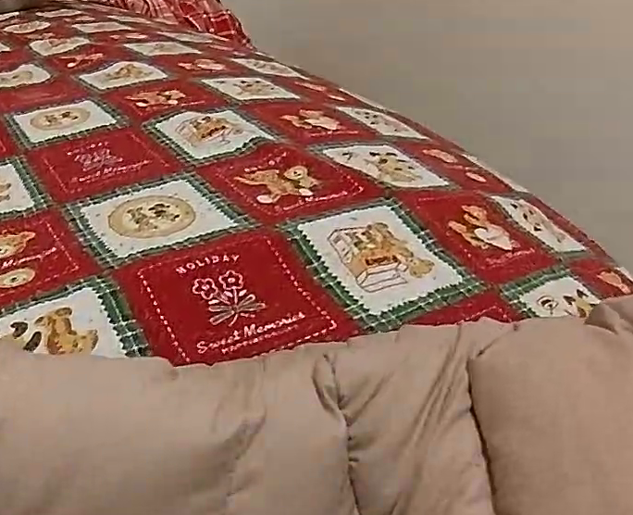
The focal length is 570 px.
(1) Tell me if the beige quilted puffer jacket at 116,455 is nearer to the camera than 5 in.
Solution: yes
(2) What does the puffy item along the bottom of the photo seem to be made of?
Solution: It seems to be made of smooth, padded synthetic fabric.
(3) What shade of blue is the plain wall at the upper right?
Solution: It isn't blue; it's a grayish beige.
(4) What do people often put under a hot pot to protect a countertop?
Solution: A trivet
(5) Does the spot at 305,338 or the spot at 364,191 sit farther from the camera?
Solution: the spot at 364,191
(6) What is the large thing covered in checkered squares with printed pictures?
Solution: A patterned cloth or quilt
(7) Estimate depth: the spot at 570,175.
Solution: 46.5 in
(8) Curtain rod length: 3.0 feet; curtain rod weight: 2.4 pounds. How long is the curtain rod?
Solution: 3.0 feet
